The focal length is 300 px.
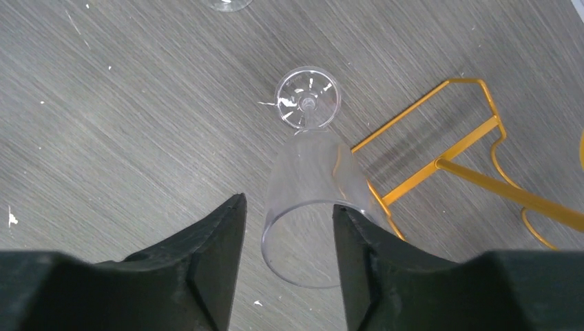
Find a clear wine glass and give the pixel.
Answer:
[310,169]

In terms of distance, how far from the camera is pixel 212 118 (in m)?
0.312

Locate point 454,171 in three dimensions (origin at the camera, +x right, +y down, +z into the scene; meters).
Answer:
(0.152, 0.005, 0.281)

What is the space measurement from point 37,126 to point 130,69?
107mm

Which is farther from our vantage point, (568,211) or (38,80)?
(38,80)

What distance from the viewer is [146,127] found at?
0.305 metres

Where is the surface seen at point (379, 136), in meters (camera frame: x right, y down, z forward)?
(0.099, -0.034, 0.344)

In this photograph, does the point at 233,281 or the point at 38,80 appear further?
the point at 38,80

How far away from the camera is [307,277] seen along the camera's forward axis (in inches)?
14.58

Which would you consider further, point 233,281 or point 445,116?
point 445,116

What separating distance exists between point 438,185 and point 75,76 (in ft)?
1.362

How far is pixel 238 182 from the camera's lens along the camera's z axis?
33.2 cm

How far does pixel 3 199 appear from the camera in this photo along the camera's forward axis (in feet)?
0.986

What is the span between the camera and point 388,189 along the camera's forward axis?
36.0cm

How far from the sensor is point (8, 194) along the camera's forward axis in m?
0.300

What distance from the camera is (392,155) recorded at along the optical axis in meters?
0.351

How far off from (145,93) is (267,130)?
12.8cm

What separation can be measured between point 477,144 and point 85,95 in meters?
0.440
